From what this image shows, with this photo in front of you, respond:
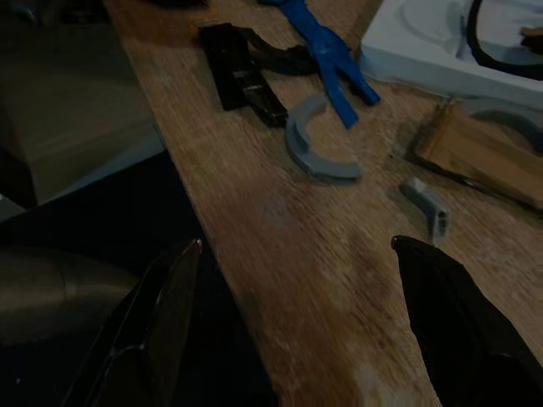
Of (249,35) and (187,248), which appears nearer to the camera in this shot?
(187,248)

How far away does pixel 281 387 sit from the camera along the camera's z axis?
14.7cm

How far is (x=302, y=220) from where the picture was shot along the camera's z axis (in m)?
0.185

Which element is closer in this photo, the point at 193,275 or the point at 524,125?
the point at 193,275

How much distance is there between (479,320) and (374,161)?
14.2cm

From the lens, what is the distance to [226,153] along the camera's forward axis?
210 millimetres

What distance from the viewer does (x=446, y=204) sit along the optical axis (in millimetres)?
185

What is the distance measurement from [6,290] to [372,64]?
1.479 ft

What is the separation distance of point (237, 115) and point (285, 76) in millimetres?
47

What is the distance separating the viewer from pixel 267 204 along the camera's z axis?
0.191 metres

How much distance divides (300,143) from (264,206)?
0.041m

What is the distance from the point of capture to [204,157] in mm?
209

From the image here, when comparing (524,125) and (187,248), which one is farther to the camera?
(524,125)

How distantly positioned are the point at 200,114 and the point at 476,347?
0.201m

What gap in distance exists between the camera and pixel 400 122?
215mm

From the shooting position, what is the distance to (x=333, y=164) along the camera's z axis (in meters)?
0.190

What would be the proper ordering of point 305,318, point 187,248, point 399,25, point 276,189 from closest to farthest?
1. point 187,248
2. point 305,318
3. point 276,189
4. point 399,25

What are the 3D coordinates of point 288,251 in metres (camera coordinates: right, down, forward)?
(0.009, 0.027, 0.177)

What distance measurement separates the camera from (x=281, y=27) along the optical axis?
26.8 cm

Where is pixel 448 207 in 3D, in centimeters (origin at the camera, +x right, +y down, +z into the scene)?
(9.5, 0.5, 18.5)

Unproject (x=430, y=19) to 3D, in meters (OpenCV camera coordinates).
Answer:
(0.109, -0.123, 0.235)

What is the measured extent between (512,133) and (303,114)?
123 mm

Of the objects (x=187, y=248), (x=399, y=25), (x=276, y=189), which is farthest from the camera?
(x=399, y=25)
